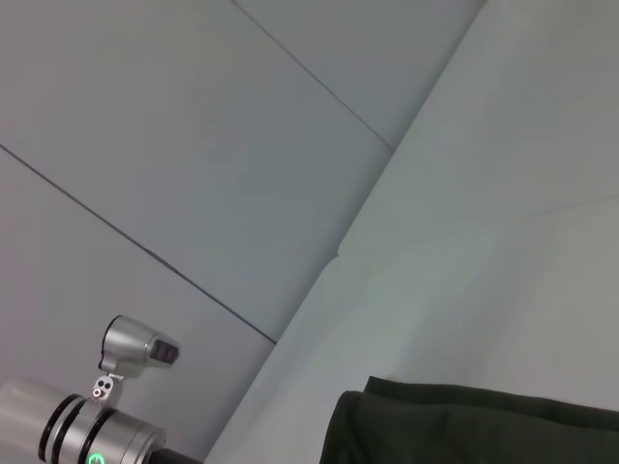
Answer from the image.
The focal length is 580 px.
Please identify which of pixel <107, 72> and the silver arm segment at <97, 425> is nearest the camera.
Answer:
The silver arm segment at <97, 425>
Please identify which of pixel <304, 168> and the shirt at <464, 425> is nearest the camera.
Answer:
The shirt at <464, 425>
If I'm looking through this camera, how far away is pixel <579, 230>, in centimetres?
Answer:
46.7 centimetres
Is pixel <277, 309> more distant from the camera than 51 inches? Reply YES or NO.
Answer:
NO
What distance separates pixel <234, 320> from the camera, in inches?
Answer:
33.1 inches
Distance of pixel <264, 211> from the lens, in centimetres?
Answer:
88.3 centimetres
